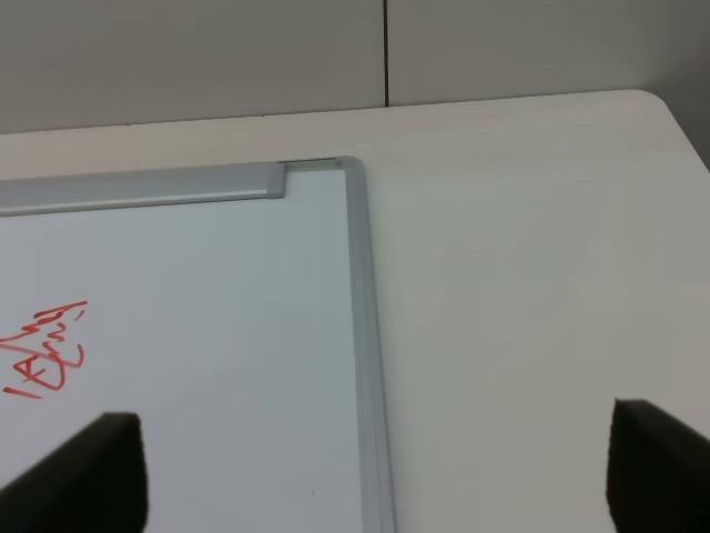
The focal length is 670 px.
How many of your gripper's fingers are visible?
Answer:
Two gripper fingers are visible.
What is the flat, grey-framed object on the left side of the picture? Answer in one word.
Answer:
Whiteboard
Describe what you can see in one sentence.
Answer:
A whiteboard with a grey frame and some red marker writing near its left edge lies on a plain white table, with a pale grey panelled surface behind it and two dark gripper fingers at the bottom of the view.
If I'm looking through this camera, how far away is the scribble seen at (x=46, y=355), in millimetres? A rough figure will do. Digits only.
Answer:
483
